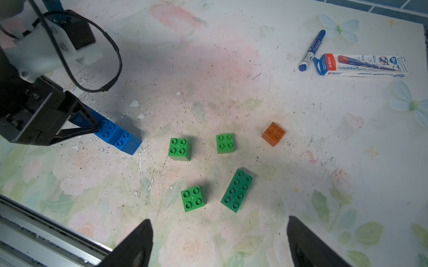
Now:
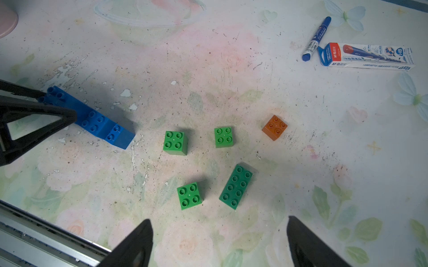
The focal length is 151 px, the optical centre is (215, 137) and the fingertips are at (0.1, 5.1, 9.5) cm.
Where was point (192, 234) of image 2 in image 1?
[195, 236]
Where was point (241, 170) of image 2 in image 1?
[241, 175]
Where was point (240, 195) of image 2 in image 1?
[241, 198]
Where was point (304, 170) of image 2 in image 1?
[303, 174]
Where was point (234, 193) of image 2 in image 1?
[235, 196]
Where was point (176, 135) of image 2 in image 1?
[180, 142]
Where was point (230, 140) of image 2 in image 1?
[231, 146]
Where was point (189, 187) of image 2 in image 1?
[192, 190]
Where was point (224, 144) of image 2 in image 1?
[226, 150]
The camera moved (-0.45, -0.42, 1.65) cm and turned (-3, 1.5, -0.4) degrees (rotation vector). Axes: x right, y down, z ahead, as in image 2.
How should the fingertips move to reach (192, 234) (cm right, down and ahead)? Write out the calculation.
Same point in image 1: (195, 236)
Lens distortion: small
Corrected for the turn = (195, 236) rotated by (3, -1.5, 0.4) degrees = (191, 225)
Disparity in y = 225 - 234 = -9 px, too small to triangulate
Estimated depth: about 25.0 cm
Right of the camera: about -3.9 cm
Down from the camera: about 15.0 cm
From the fingertips = (right, down, depth) - fingertips = (-3.9, 15.0, 25.0) - (0.1, 5.1, 9.5) = (-4.0, 9.9, 15.5) cm
If I closed now, would that point be between the fingertips? no
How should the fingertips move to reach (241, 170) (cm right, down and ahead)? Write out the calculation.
Same point in image 1: (241, 175)
Lens distortion: small
Corrected for the turn = (241, 175) rotated by (3, -1.5, 0.4) degrees = (236, 167)
Disparity in x = 236 - 241 = -5 px, too small to triangulate
Estimated depth: about 25.4 cm
Right of the camera: about 4.2 cm
Down from the camera: about 5.2 cm
From the fingertips = (right, down, depth) - fingertips = (4.2, 5.2, 25.4) - (0.1, 5.1, 9.5) = (4.1, 0.1, 15.9) cm
If I closed now, would that point be between the fingertips? no
